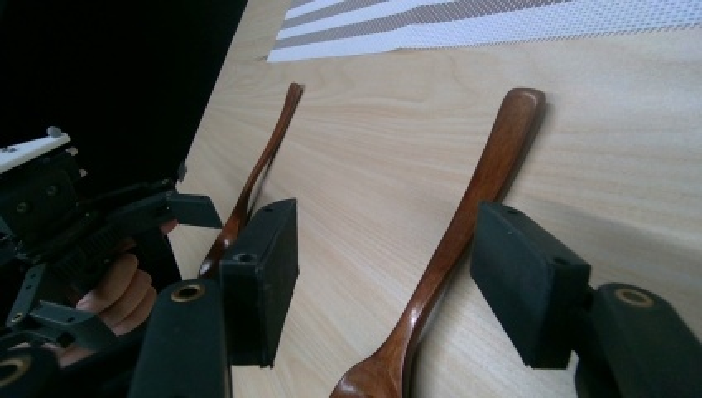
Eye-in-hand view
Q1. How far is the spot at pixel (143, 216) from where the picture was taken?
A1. 25.3 centimeters

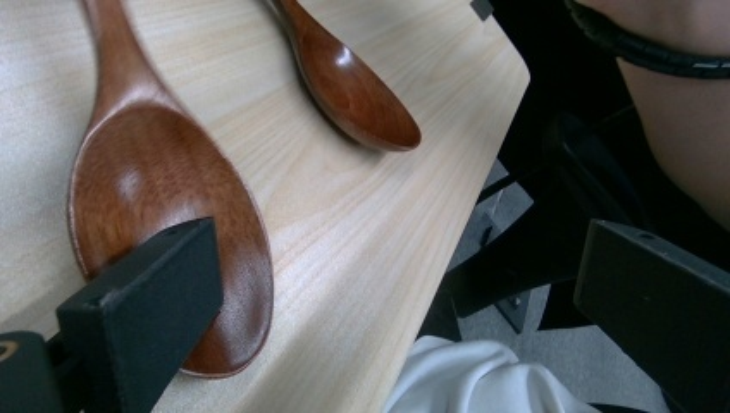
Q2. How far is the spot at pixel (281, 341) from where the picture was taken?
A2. 10.7 centimeters

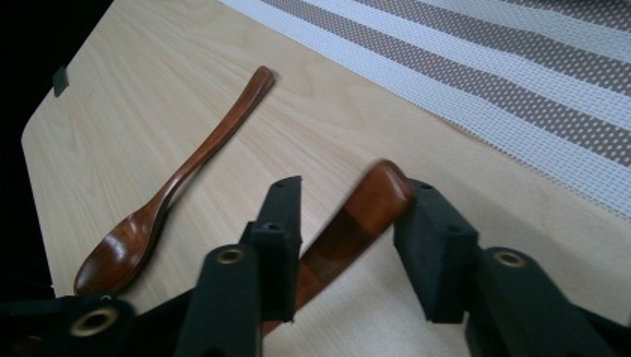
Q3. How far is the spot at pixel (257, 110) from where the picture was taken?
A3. 20.2 centimeters

